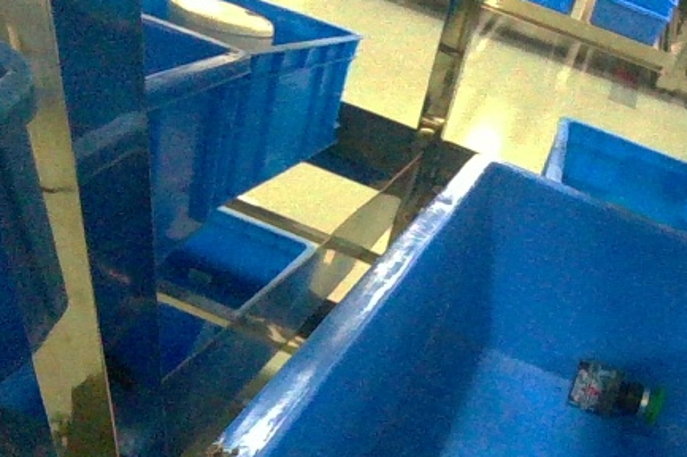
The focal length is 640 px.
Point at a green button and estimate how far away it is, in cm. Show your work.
Location: (617, 389)
Opposite edges: (573, 381), (659, 409)
Size in the image = sqrt((659 - 573)^2 + (409 - 381)^2) = 90 px
Real size: about 8.0 cm
Distance from the camera = focal length * real size / size in the image = 640 * 8.0 / 90 = 56.9 cm
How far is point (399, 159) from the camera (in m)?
1.011
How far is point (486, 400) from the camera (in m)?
0.537
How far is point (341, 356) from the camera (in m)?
0.262
